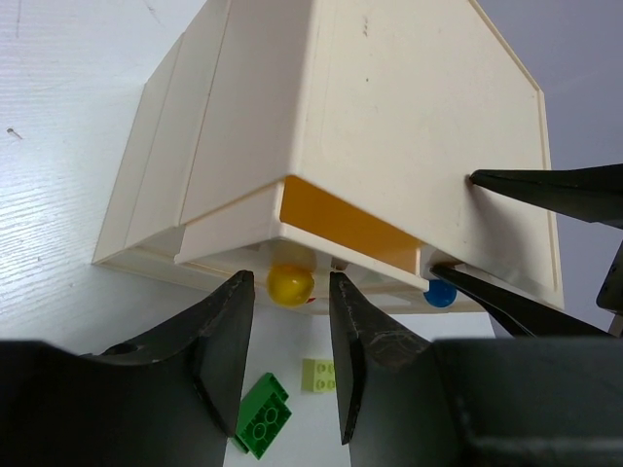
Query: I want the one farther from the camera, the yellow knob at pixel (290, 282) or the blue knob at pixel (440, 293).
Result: the blue knob
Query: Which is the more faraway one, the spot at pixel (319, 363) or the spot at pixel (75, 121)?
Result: the spot at pixel (319, 363)
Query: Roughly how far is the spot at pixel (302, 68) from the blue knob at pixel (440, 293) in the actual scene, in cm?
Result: about 15.3 cm
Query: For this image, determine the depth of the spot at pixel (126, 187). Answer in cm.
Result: about 27.4 cm
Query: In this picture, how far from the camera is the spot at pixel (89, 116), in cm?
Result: about 30.2 cm
